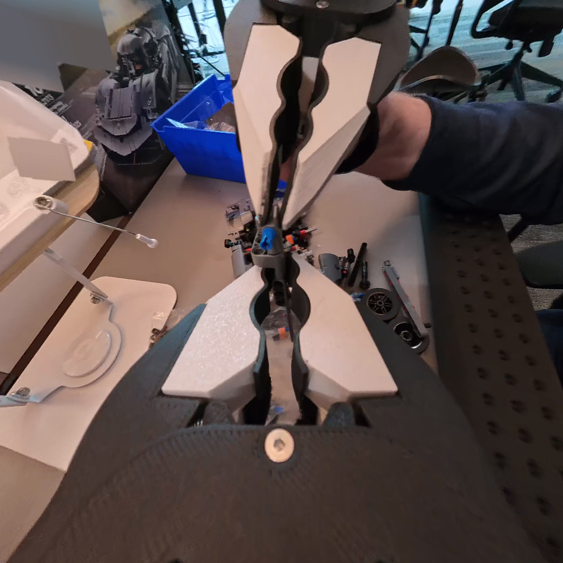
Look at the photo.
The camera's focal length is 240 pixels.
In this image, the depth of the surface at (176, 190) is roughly 0.479 metres.
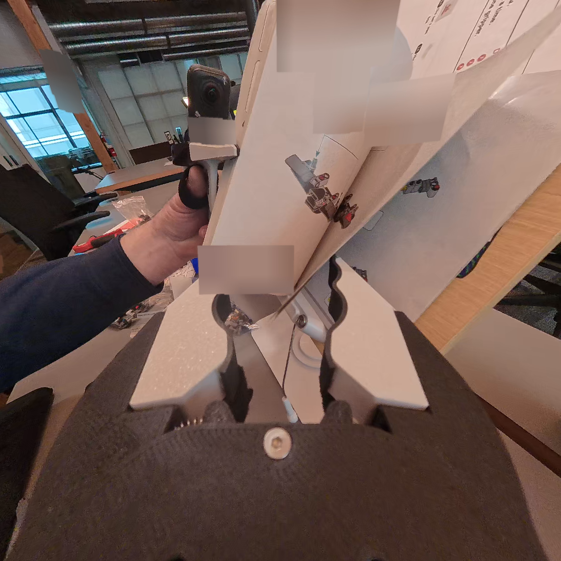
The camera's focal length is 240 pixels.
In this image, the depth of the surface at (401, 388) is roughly 0.064 metres.
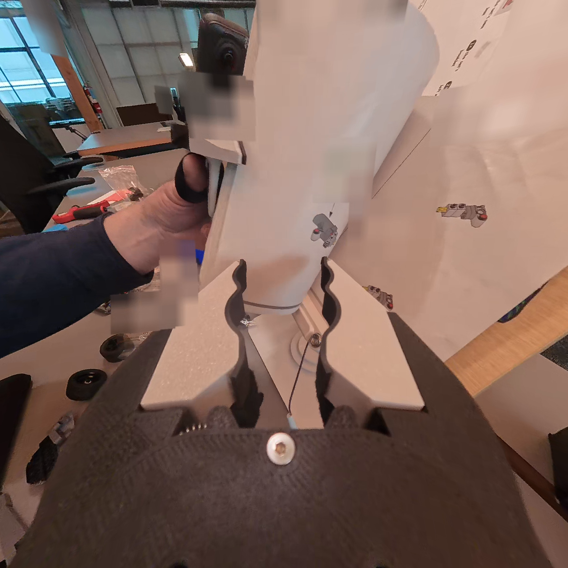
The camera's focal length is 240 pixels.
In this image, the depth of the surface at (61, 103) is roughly 4.244 metres.
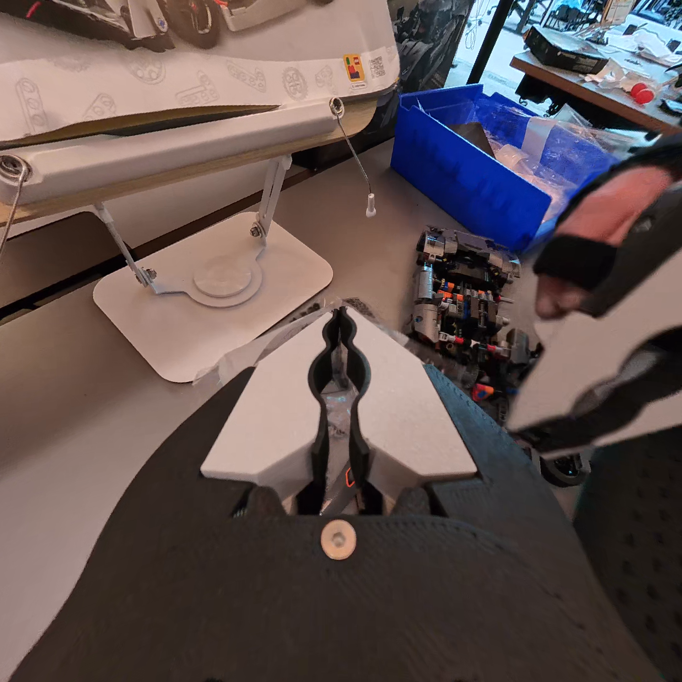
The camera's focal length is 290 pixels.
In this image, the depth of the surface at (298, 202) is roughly 0.430 metres.
